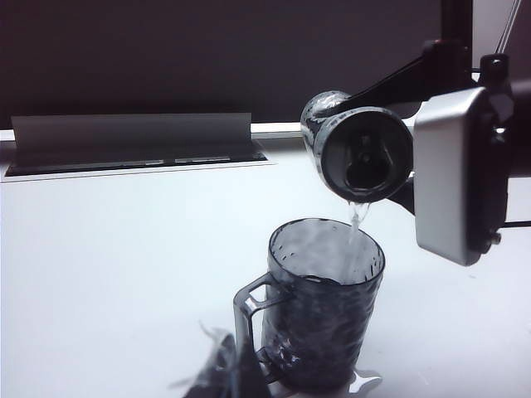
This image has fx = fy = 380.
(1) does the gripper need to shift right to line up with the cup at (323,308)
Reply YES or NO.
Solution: YES
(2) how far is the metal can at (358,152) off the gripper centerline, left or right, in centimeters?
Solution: 5.7 to the right
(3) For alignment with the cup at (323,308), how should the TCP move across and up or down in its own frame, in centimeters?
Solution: 3.9 to the right / 8.4 down
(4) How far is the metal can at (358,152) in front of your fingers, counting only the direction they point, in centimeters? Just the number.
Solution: 13.4
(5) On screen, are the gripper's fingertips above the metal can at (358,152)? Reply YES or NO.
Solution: NO
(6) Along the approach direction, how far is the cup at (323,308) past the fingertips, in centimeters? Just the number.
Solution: 9.9
